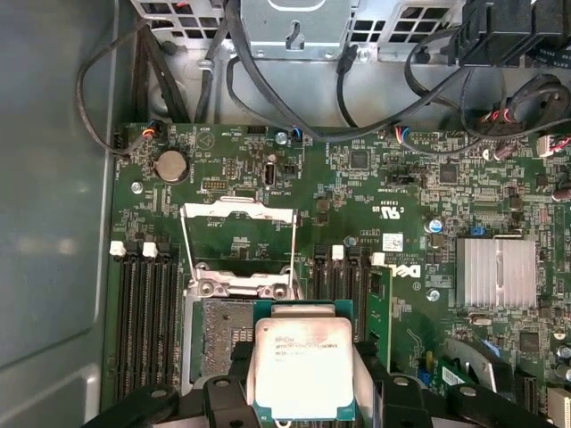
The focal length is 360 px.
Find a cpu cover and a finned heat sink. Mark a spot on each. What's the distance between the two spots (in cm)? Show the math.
Cpu cover: pixel (239, 208), depth ≈ 23.0 cm
Finned heat sink: pixel (495, 272), depth ≈ 21.3 cm
Difference across the image ≈ 16.2 cm
Depth difference = 23.0 − 21.3 = 1.7 cm
Total distance = √(difference across the image² + depth difference²) = √(16.2² + 1.7²) = 16.3 cm
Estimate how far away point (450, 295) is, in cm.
22.5
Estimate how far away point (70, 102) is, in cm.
19.2
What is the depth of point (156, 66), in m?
0.247
